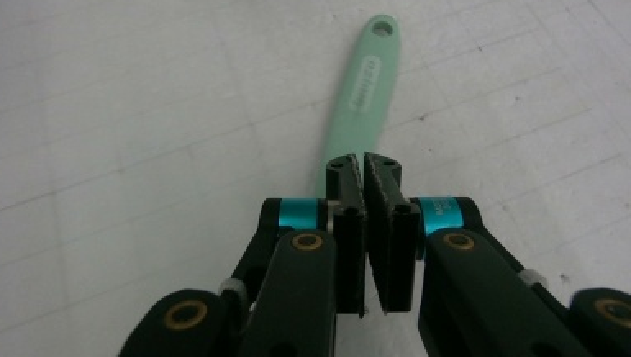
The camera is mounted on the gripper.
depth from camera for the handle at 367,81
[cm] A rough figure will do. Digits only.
13
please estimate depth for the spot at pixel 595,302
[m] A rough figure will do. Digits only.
0.05
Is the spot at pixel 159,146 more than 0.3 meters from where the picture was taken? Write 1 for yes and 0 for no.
0
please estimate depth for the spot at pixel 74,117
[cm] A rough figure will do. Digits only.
13
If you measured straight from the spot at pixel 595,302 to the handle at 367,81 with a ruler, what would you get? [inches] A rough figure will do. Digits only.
4
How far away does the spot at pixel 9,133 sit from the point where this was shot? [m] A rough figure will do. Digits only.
0.13
